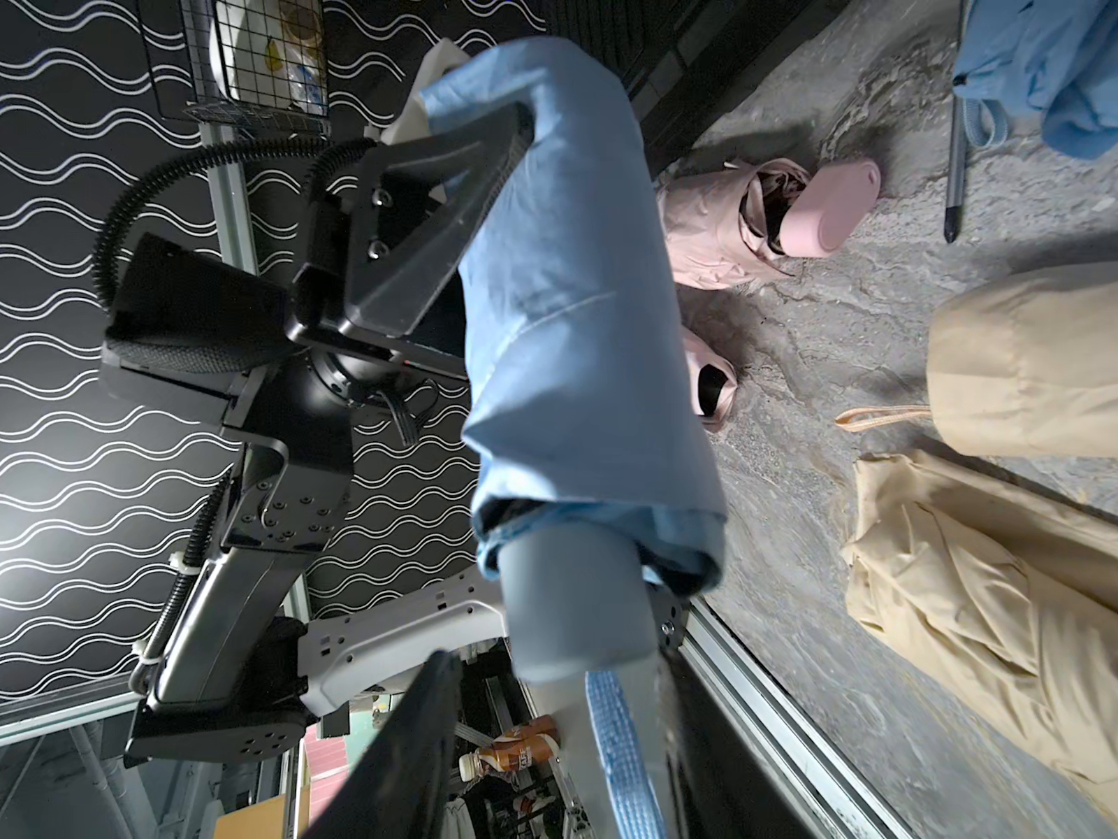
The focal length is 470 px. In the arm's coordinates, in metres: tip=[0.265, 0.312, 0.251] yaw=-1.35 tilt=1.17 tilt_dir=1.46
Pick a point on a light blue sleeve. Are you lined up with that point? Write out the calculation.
Light blue sleeve: pixel (583, 291)
Where the gripper would land if lowered vertically: (1102, 505)
Offset right in the image ≈ -0.022 m
Offset up in the image ≈ 0.074 m
Image right, in the arm's axes = (cos(yaw), sin(yaw)) = (cos(-1.35), sin(-1.35)) = (0.219, -0.976)
Image up, in the arm's axes = (-sin(yaw), cos(yaw)) = (0.976, 0.219)
Move = offset right × image right + offset up × image up = -0.022 × (0.219, -0.976) + 0.074 × (0.976, 0.219) = (0.067, 0.038) m
Goal = tip + move = (0.265, 0.312) + (0.067, 0.038) = (0.332, 0.350) m
Distance to move = √(0.067² + 0.038²) = 0.077 m
Lined up (within 0.02 m)? 0.077 ≥ 0.02, so no
